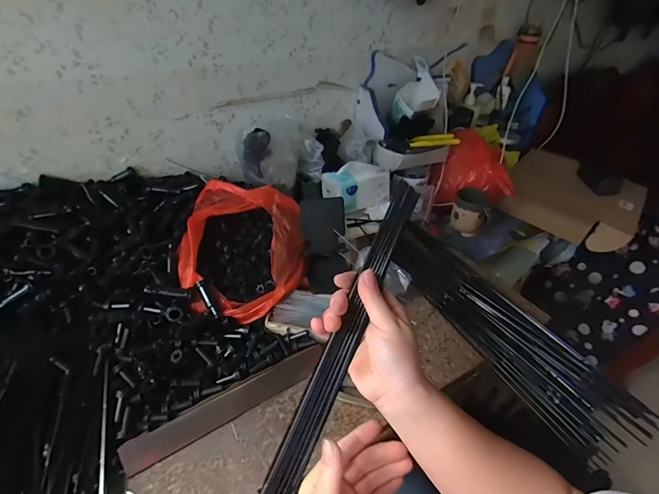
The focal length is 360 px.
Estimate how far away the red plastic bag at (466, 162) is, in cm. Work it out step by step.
Opposite edges: (429, 181), (512, 181)
Real size ≈ 21.6 cm
Size in the image = 512 - 429 = 83 px
Distance = focal length · real size / size in the image = 360 · 21.6 / 83 = 93.7 cm
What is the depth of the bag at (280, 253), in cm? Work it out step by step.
Opposite edges: (240, 187), (240, 324)
Real size ≈ 23.6 cm
Size in the image = 324 - 187 = 137 px
Distance = focal length · real size / size in the image = 360 · 23.6 / 137 = 62.0 cm
